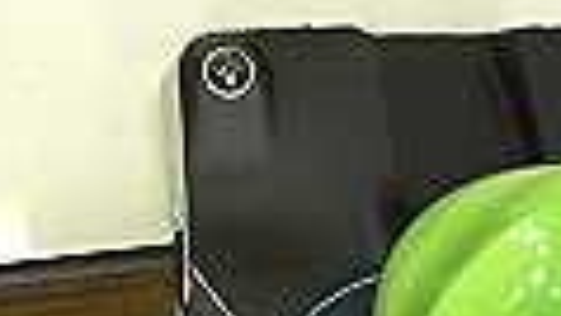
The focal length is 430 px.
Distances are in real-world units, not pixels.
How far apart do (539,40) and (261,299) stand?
18.49 inches

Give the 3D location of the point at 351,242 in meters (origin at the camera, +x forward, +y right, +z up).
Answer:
(0.430, 0.072, -0.086)

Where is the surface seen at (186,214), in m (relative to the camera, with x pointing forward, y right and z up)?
(0.419, -0.092, -0.056)

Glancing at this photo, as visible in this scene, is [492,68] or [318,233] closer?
[318,233]

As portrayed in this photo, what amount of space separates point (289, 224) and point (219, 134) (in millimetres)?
117

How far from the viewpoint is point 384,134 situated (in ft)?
1.537

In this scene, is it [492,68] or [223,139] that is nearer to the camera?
[223,139]

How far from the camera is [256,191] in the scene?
0.434 meters

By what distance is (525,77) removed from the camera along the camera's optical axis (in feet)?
1.721

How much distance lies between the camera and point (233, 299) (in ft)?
1.318

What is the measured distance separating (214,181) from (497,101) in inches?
14.84

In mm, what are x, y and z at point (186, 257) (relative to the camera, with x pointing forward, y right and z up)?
(409, -90, -95)

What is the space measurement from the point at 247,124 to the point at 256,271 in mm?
149

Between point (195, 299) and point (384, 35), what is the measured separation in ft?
1.292

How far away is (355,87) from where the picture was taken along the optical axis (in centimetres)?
47.8

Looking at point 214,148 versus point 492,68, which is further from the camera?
point 492,68

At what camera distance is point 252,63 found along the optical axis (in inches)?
17.97

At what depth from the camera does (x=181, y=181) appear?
1.405 ft

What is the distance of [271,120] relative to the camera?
455mm

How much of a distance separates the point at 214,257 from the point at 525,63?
44.1cm

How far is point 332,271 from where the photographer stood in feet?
1.376
